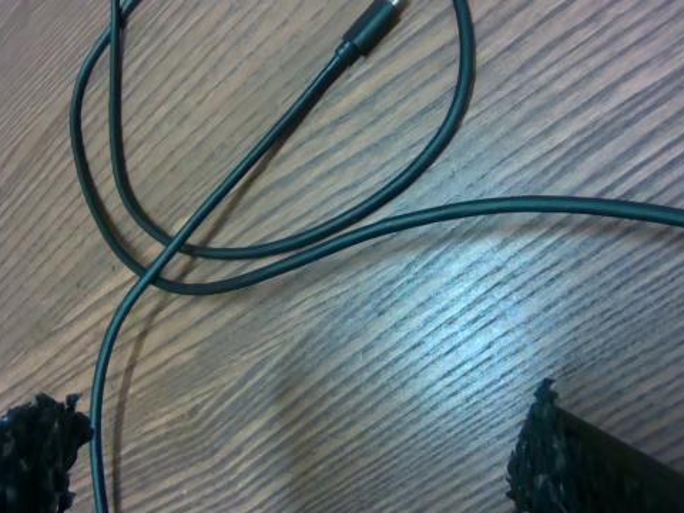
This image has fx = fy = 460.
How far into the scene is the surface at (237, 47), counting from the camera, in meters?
approx. 0.208 meters

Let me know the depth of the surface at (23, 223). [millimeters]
approx. 238 millimeters

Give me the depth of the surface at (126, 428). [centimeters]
approx. 18.6 centimeters

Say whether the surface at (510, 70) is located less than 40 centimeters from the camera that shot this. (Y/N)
Y

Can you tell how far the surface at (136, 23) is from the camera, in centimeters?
approx. 23.8 centimeters

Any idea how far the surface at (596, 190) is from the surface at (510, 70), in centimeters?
approx. 5.0 centimeters

